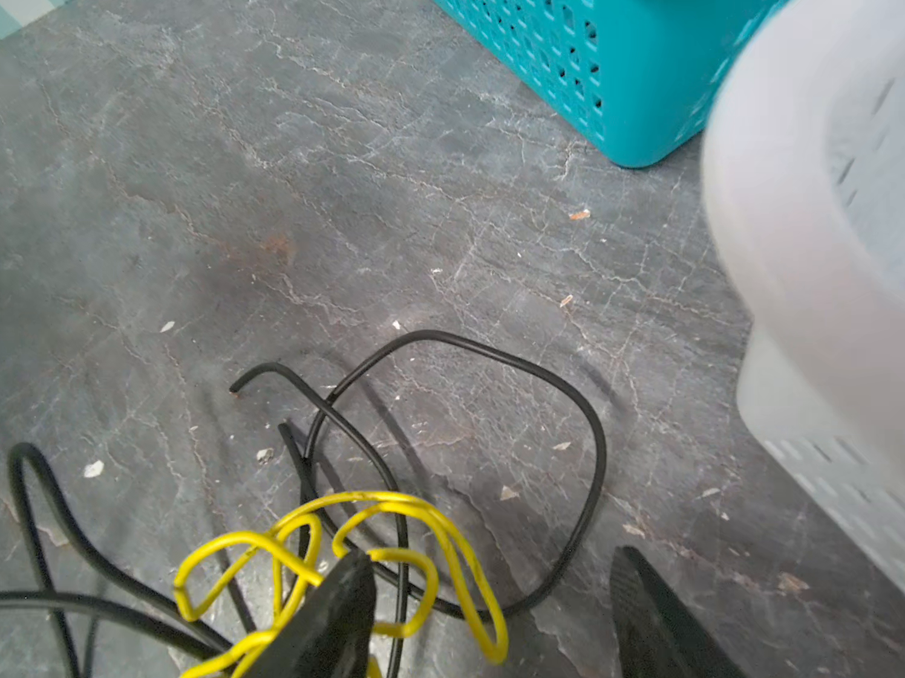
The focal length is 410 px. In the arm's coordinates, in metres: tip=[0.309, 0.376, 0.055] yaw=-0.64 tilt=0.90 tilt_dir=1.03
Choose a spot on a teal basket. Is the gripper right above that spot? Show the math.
Teal basket: pixel (625, 64)
Where the gripper would land: (504, 567)
Offset right in the image ≈ 0.045 m
Offset up in the image ≈ 0.130 m
Image right, in the arm's axes = (cos(yaw), sin(yaw)) = (cos(-0.64), sin(-0.64)) = (0.802, -0.597)
Image up, in the arm's axes = (-sin(yaw), cos(yaw)) = (0.597, 0.802)
Move = offset right × image right + offset up × image up = 0.045 × (0.802, -0.597) + 0.130 × (0.597, 0.802) = (0.114, 0.077) m
Target = tip + move = (0.309, 0.376) + (0.114, 0.077) = (0.423, 0.453) m
Distance to move = √(0.114² + 0.077²) = 0.138 m
Lined up (within 0.02 m)? 0.138 ≥ 0.02, so no
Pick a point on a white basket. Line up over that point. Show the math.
White basket: pixel (896, 137)
Where the gripper would land: (504, 567)
Offset right in the image ≈ 0.089 m
Offset up in the image ≈ 0.076 m
Image right, in the arm's axes = (cos(yaw), sin(yaw)) = (cos(-0.64), sin(-0.64)) = (0.802, -0.597)
Image up, in the arm's axes = (-sin(yaw), cos(yaw)) = (0.597, 0.802)
Move = offset right × image right + offset up × image up = 0.089 × (0.802, -0.597) + 0.076 × (0.597, 0.802) = (0.117, 0.008) m
Target = tip + move = (0.309, 0.376) + (0.117, 0.008) = (0.426, 0.384) m
Distance to move = √(0.117² + 0.008²) = 0.117 m
Lined up before the move (within 0.02 m)? 0.117 ≥ 0.02, so no
